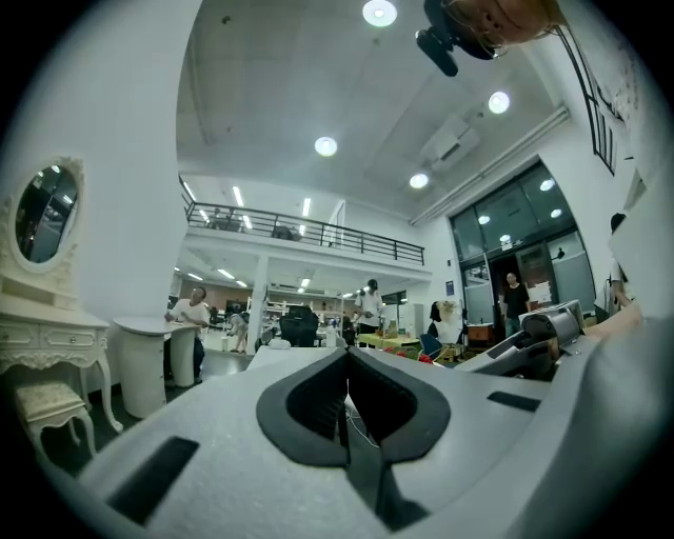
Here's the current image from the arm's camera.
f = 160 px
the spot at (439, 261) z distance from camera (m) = 5.2
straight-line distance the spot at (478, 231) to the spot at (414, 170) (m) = 2.9
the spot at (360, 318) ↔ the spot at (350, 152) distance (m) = 4.6
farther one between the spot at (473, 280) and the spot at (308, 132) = spot at (473, 280)
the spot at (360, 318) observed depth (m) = 3.1
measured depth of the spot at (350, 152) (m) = 4.1
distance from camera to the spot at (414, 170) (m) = 4.5
